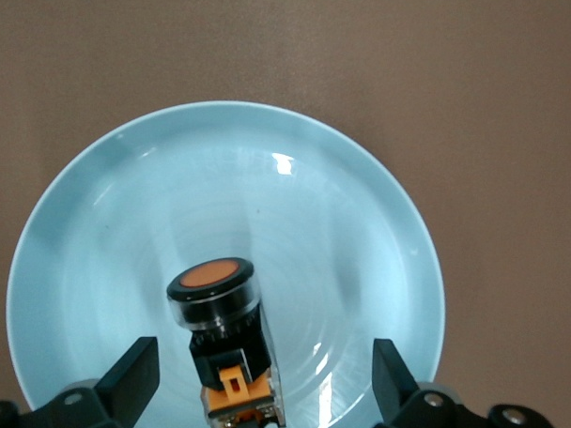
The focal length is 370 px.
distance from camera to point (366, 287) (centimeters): 17
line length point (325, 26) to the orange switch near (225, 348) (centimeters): 15
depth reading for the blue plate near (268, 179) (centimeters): 16
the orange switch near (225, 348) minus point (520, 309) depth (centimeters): -4
